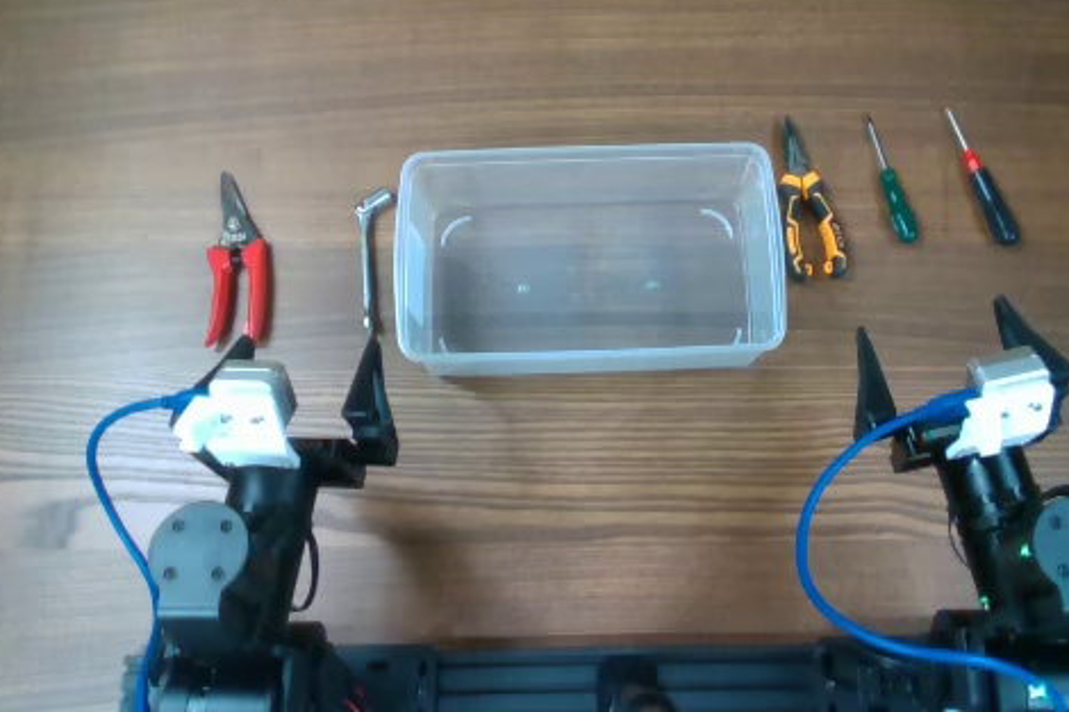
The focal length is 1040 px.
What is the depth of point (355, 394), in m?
0.697
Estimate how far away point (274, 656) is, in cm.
64.7
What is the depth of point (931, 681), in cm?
70.9
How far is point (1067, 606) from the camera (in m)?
0.572
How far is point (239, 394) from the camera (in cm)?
75.5
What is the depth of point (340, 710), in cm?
73.3
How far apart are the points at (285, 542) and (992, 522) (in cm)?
45.3
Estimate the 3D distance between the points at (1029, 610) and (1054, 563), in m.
0.053
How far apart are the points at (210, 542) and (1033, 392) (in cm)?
54.3
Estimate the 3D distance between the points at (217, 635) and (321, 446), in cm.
13.4
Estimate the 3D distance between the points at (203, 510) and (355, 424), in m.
0.126
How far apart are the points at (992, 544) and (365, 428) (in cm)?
41.5
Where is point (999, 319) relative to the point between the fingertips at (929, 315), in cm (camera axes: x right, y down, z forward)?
5.0, 0.3, -0.3
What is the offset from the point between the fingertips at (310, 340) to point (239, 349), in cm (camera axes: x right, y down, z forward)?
-5.0, 0.6, -0.5
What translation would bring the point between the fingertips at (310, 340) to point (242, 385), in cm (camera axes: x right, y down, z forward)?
-5.0, 3.3, 0.2
